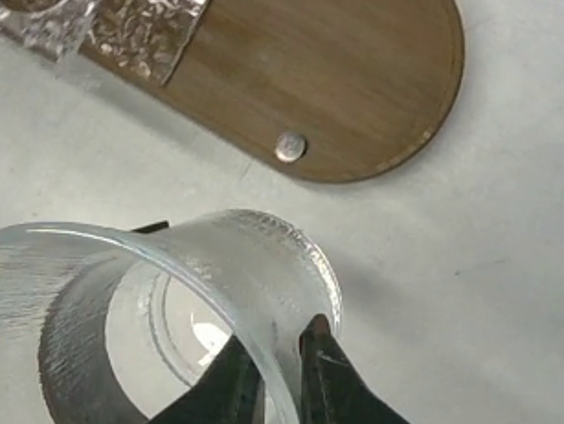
Let me know the depth of the spot at (39, 395).

17.2cm

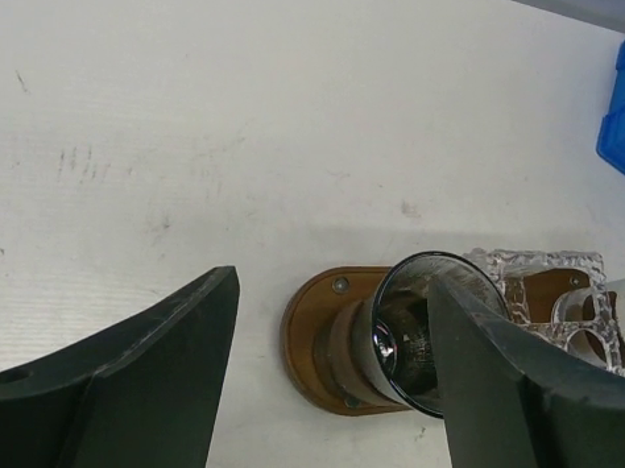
Let me know the depth of the spot at (65, 332).

32.1cm

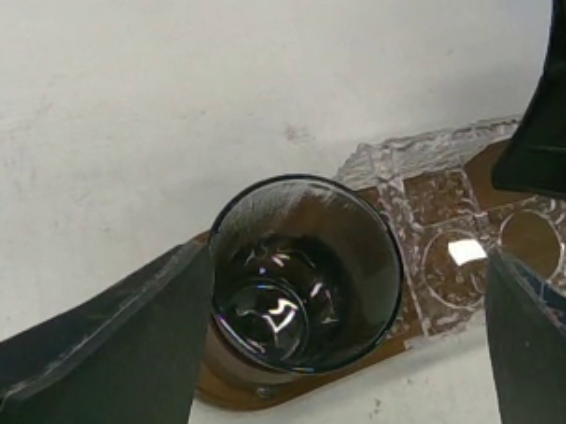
Let me know the depth of the spot at (12, 312).

39.6cm

